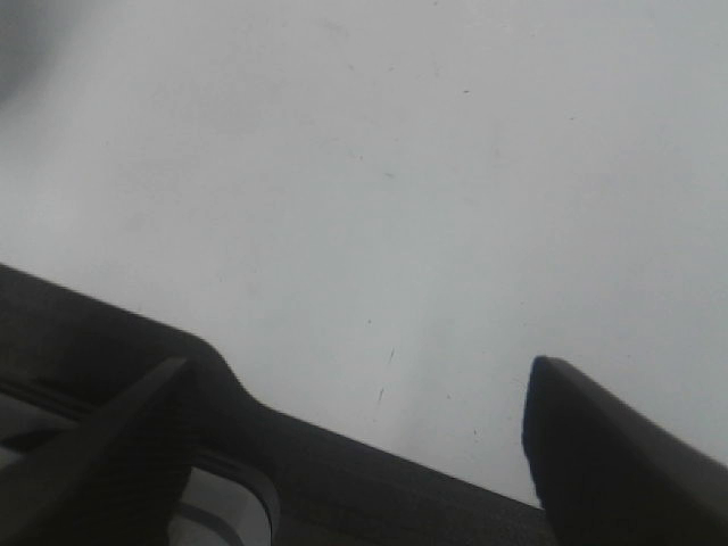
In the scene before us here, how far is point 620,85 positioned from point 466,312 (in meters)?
0.192

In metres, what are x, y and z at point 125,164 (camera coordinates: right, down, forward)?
(-0.156, -0.057, 0.376)

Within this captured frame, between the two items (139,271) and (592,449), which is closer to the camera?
(592,449)

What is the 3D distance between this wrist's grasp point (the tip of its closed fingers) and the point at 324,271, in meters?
0.249

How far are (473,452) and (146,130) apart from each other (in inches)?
11.62

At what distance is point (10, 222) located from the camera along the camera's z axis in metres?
0.369

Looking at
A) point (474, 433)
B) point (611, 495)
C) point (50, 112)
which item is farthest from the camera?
point (50, 112)

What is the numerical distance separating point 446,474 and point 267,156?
0.232 metres

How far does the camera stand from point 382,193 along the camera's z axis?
37.7 centimetres

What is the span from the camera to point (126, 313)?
0.361 metres

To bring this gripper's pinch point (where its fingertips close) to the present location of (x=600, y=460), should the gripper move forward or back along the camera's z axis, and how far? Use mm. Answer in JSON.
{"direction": "back", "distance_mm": 30}

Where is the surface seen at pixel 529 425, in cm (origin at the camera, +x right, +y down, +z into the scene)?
(3.5, 3.7, 12.1)

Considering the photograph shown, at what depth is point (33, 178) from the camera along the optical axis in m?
0.374

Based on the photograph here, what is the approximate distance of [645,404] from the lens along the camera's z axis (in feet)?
1.171

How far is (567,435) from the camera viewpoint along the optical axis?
0.101 metres

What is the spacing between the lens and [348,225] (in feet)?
1.224

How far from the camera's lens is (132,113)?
0.382 metres

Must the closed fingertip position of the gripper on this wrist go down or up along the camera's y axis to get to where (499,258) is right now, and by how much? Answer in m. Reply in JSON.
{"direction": "up", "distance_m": 0.026}

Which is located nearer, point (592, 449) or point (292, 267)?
point (592, 449)

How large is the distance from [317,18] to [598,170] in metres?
0.219

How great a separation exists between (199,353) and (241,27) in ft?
0.729

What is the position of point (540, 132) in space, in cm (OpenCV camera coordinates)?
(12.0, -8.1, 38.8)

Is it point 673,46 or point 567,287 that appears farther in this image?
point 673,46

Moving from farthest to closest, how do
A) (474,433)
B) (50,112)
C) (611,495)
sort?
1. (50,112)
2. (474,433)
3. (611,495)

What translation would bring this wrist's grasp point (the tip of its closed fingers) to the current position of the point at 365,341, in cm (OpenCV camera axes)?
(0.1, 2.6, 23.9)

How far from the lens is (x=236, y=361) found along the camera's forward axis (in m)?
0.356

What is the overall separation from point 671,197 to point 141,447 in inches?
15.16
